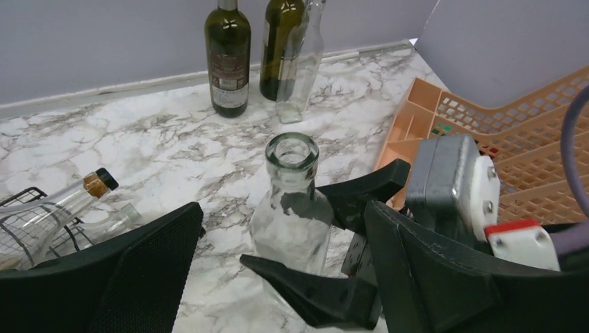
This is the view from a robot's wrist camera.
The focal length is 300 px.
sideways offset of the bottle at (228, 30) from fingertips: 3.8 inches left
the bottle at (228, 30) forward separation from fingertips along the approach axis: 14.8 inches
